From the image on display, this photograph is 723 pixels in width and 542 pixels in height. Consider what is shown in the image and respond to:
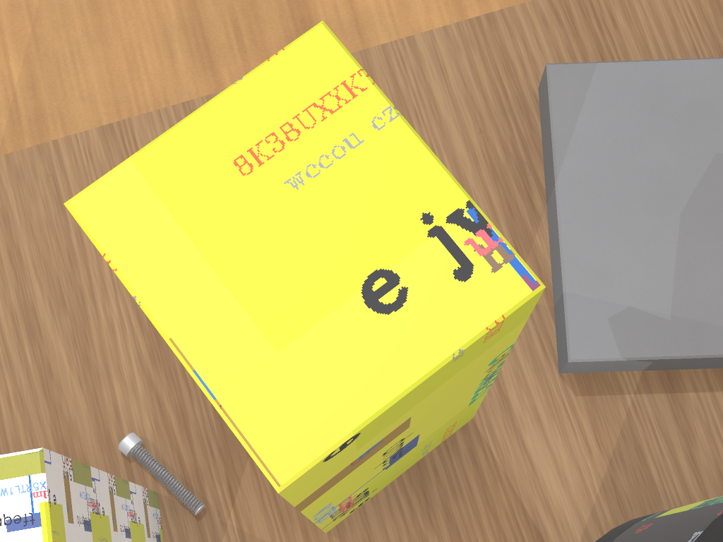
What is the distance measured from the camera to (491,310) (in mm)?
235

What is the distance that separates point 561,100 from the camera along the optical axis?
0.433 meters

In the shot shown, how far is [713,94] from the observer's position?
433 mm

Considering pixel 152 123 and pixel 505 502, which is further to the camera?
pixel 152 123

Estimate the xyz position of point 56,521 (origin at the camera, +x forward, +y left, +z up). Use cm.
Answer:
(28.1, 7.2, -5.9)

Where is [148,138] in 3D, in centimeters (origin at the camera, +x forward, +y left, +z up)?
(45.8, 8.2, 5.1)

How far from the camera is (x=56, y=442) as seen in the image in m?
0.429

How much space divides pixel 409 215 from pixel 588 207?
19.6 centimetres

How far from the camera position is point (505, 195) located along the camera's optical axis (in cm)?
45.0

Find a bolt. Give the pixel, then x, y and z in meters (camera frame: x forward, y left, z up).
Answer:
(159, 471), at (0.420, 0.071, -0.071)

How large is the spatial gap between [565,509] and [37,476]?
20.8 centimetres

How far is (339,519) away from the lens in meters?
0.408

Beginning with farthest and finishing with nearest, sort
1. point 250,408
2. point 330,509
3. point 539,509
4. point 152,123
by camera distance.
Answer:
point 152,123 → point 539,509 → point 330,509 → point 250,408

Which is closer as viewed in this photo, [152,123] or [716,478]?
[716,478]

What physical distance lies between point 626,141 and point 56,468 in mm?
239

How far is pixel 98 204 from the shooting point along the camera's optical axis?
242mm

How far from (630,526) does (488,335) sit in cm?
16.8

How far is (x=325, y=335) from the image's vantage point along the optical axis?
0.234 m
